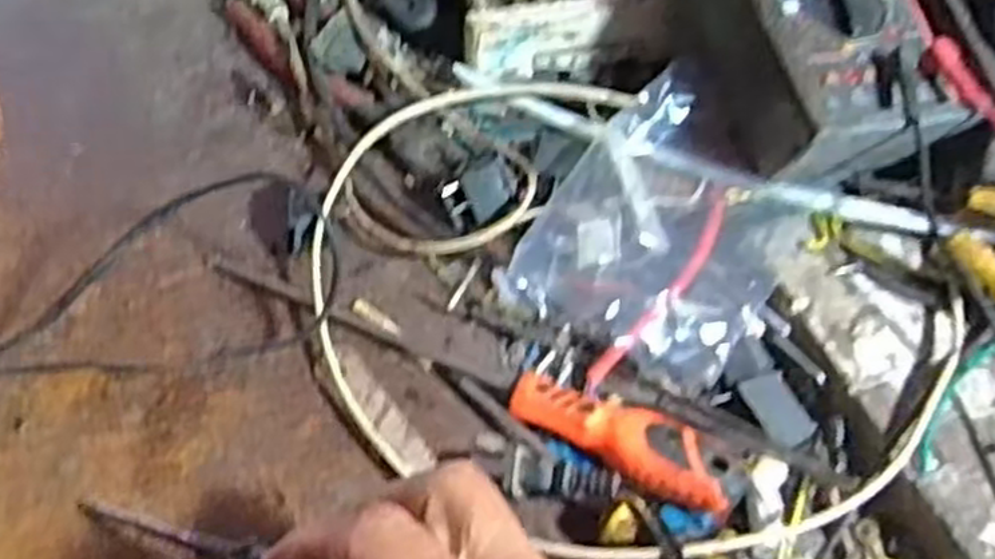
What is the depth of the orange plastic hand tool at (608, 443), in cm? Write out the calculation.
Opposite edges: (511, 388), (730, 505)
Real span across the line of sight ≈ 9.8 cm
Span in the image = sqrt((730 - 511)^2 + (505 - 388)^2) = 248 px
Focal length ≈ 940 px
Depth = focal length * real span / span in the image = 940 * 9.8 / 248 = 37.1 cm
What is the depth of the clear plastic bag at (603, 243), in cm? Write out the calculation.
Opposite edges: (685, 67), (517, 306)
Real span across the line of sight ≈ 13.3 cm
Span in the image = sqrt((685 - 517)^2 + (306 - 67)^2) = 292 px
Depth = focal length * real span / span in the image = 940 * 13.3 / 292 = 42.8 cm
